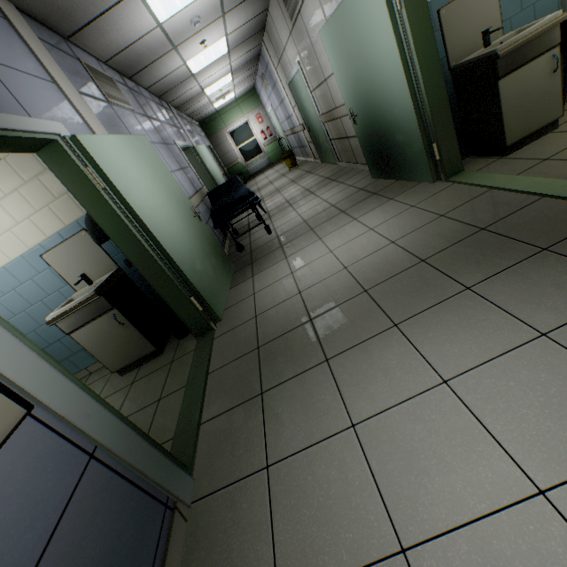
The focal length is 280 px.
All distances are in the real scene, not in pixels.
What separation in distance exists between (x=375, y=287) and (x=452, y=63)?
105 inches

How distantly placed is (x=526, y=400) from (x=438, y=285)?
2.96ft

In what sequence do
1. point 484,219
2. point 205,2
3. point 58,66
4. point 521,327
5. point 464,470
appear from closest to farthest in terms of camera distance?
point 464,470
point 521,327
point 484,219
point 58,66
point 205,2

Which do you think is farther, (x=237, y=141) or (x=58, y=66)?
(x=237, y=141)

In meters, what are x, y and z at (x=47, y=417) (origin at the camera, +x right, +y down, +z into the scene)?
(-0.94, 0.53, 1.12)

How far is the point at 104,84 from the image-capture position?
3746 millimetres

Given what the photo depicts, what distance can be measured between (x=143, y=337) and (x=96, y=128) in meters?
2.14

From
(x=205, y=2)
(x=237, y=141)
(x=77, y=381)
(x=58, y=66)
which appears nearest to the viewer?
(x=77, y=381)

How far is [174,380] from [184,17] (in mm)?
5170

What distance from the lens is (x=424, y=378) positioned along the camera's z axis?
4.75 ft

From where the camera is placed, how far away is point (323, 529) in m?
1.15

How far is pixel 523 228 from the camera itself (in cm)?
198

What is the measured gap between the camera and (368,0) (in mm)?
2643

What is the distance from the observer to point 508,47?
2.44 meters

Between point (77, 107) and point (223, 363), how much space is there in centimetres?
272

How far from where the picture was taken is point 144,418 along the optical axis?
237cm

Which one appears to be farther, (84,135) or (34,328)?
(34,328)

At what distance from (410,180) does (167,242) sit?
9.83 ft

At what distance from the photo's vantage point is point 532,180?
2334 millimetres

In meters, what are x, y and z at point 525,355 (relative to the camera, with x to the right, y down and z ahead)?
(1.11, 0.33, 1.30)

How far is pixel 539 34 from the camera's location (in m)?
2.43

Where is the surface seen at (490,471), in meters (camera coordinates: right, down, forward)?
(0.76, 0.69, 1.04)
